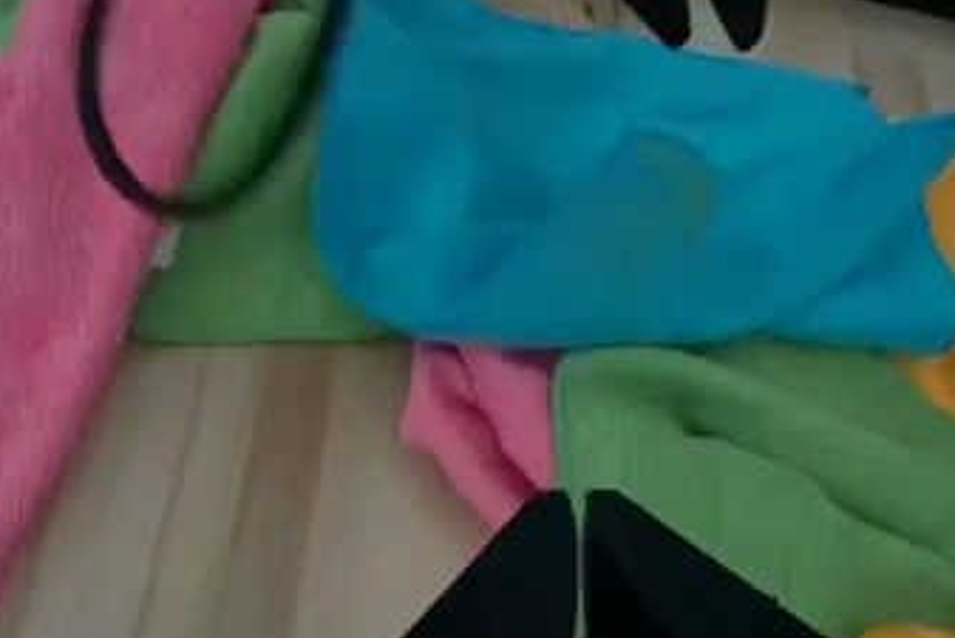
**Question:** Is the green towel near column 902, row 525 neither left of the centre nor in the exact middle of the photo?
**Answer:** Yes

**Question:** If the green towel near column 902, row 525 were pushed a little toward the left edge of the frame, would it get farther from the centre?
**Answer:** No

